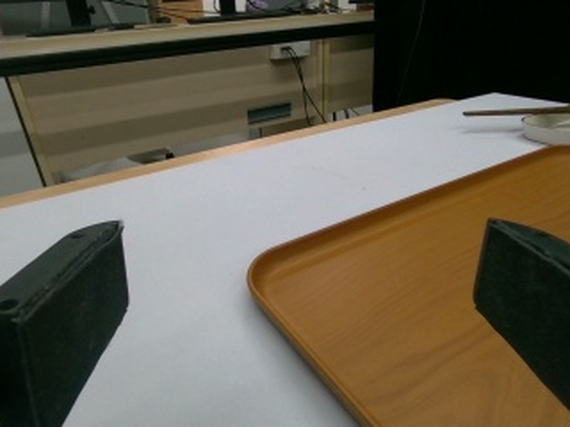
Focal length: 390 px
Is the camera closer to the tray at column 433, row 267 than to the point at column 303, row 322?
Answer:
no
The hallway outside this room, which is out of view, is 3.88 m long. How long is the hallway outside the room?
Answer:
The hallway is 3.88 m long.
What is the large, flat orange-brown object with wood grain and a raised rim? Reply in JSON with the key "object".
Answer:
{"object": "tray"}
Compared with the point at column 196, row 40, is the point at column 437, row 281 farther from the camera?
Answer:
no
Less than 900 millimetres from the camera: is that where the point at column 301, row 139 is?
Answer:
yes
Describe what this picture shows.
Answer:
Two dark gripper fingers are held over a white tabletop with a brown wood-grain tray on it, a small pale dish and a thin stick at the far right, and a desk with cables in the background.
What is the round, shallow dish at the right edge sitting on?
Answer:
a white tabletop
